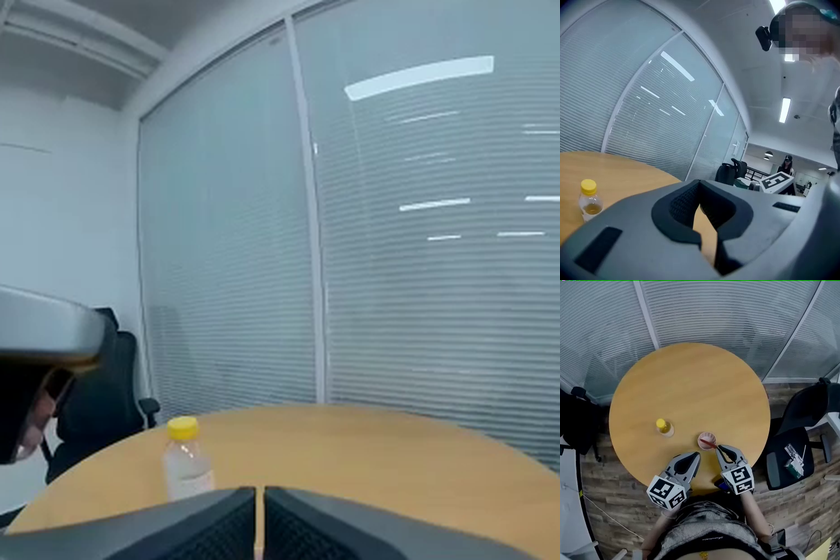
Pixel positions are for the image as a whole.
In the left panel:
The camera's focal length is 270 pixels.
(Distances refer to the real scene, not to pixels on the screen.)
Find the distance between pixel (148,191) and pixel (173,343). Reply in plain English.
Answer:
The distance is about 0.91 metres.
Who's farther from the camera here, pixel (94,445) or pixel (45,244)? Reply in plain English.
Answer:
My answer is pixel (45,244).
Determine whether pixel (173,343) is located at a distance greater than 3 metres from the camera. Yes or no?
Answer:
no
